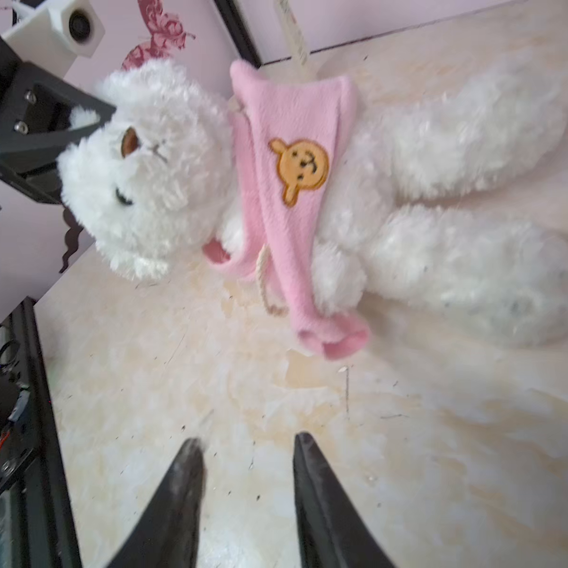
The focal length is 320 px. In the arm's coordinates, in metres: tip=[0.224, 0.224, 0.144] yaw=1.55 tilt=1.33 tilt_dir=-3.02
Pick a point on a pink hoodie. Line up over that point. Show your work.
Pink hoodie: at (295, 121)
Spot straight below the gripper: (360, 533)
Offset right in the picture ≈ 0.044 m (as if seen from straight overhead; perspective puts the point's pixel left of the landing spot)
Offset up in the picture ≈ 0.157 m
Picture right, in the arm's axes = (cos(yaw), sin(yaw)) = (cos(1.55), sin(1.55)) = (0.021, 1.000)
Picture up, in the arm's axes = (-sin(yaw), cos(yaw)) = (-1.000, 0.021)
Move = offset right × picture right + offset up × picture up = 0.044 × (0.021, 1.000) + 0.157 × (-1.000, 0.021) = (-0.156, 0.047) m
New position = tip + move = (0.224, 0.224) + (-0.156, 0.047) = (0.068, 0.271) m
Length of the move = √((-0.156)² + 0.047²) = 0.163 m
Lined up to begin with (within 0.02 m)? 0.163 ≥ 0.02, so no
